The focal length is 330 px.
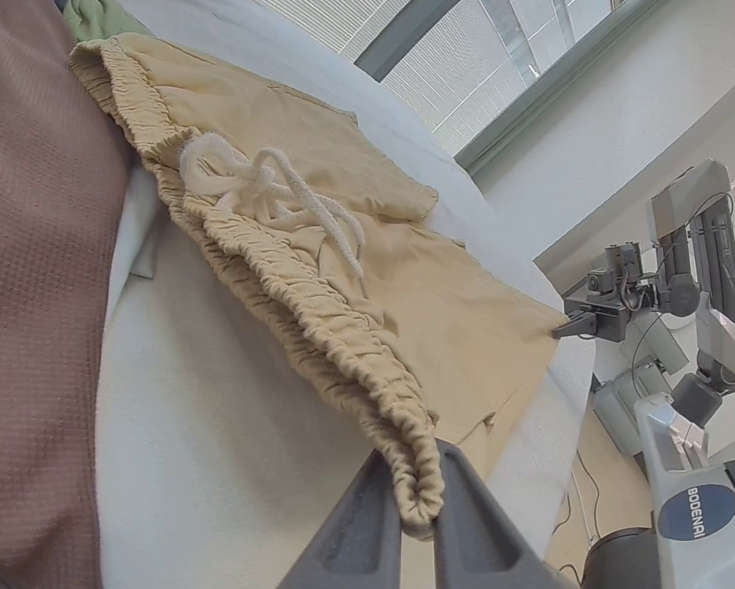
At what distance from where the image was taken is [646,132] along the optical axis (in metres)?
1.458

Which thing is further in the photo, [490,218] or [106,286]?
[490,218]

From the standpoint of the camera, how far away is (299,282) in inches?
4.11

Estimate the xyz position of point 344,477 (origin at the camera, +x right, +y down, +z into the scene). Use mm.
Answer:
(-13, 92, 158)

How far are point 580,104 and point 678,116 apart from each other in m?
0.642

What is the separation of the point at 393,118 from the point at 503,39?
1.226m

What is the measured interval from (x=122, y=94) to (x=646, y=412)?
0.709 metres

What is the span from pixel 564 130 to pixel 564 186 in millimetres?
380

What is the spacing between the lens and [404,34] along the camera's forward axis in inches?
48.83

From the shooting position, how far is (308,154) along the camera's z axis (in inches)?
12.98

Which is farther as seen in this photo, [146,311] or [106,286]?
[146,311]

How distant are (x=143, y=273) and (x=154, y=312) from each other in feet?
0.074

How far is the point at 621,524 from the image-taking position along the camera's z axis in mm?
1202

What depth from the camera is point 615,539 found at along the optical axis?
10.57 inches

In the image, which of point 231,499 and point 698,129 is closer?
point 231,499

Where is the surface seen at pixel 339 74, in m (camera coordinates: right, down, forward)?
(-0.090, -0.589, 0.793)

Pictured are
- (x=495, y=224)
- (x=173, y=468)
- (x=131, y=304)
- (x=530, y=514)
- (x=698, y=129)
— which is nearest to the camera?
(x=173, y=468)

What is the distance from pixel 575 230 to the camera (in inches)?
74.49

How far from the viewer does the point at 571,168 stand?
1.778m

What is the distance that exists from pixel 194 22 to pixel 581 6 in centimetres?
233.5

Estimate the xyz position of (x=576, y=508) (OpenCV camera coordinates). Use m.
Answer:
(0.842, 0.920, 1.094)

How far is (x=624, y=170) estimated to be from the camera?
1584 mm

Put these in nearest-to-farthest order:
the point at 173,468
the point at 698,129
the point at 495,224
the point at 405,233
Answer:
the point at 173,468 → the point at 405,233 → the point at 495,224 → the point at 698,129
